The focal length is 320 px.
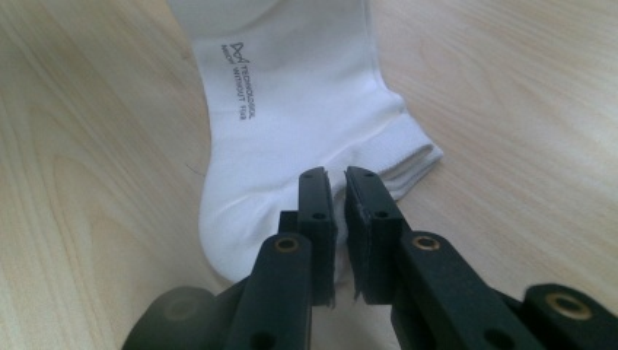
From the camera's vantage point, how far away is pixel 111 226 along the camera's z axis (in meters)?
0.13

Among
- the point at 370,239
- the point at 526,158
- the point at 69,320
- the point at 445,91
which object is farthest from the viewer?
the point at 445,91

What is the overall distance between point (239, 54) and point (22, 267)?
12.7 centimetres

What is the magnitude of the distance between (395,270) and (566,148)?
11.6cm

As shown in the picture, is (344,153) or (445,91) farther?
(445,91)

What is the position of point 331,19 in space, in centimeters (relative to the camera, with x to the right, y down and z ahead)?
(1.2, -7.9, 16.0)

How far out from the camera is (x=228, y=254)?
9.5 centimetres

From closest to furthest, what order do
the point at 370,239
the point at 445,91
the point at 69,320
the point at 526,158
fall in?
the point at 370,239 → the point at 69,320 → the point at 526,158 → the point at 445,91

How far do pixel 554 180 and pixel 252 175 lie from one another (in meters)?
0.12

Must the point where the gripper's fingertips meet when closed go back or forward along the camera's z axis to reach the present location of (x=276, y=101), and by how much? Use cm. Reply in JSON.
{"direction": "forward", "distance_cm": 3.6}

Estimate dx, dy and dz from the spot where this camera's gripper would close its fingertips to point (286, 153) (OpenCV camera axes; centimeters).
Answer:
(-1.7, -1.5, 1.1)

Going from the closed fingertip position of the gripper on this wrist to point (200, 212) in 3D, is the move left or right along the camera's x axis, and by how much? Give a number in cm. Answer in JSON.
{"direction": "left", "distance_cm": 4.9}

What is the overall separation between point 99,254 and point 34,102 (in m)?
0.10

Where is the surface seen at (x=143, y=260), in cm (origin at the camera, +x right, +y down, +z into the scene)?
(-6.3, 3.3, 12.0)

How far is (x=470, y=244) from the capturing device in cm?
11.8

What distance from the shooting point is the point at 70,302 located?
11.4 cm

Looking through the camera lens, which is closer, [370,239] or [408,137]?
[370,239]

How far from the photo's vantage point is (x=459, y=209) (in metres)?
0.12

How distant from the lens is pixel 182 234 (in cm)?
12.5

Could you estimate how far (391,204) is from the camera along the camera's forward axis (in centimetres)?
7.8

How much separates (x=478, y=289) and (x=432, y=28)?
0.555ft

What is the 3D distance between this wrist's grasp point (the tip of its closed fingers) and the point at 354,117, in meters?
0.04

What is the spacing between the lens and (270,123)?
0.14 meters

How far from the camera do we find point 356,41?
0.526ft

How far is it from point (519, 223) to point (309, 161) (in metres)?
0.08

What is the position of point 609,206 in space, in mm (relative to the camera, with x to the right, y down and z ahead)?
(117, 12, 122)
